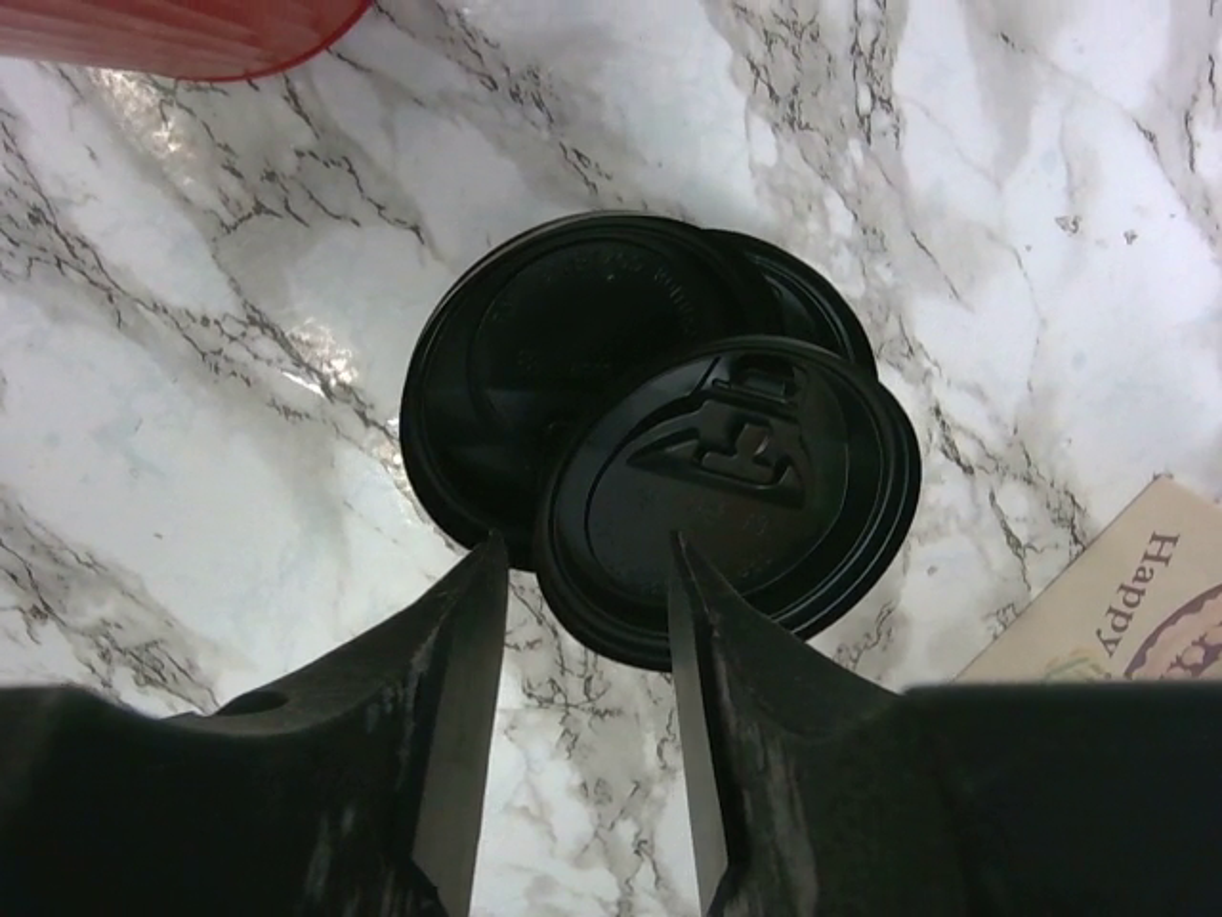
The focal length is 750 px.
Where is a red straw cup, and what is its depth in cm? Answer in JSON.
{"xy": [188, 39], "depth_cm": 12.5}
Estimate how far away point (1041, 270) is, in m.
0.222
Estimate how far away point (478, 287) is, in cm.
15.8
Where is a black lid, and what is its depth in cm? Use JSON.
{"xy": [757, 447], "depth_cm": 17.3}
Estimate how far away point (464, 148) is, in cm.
19.3
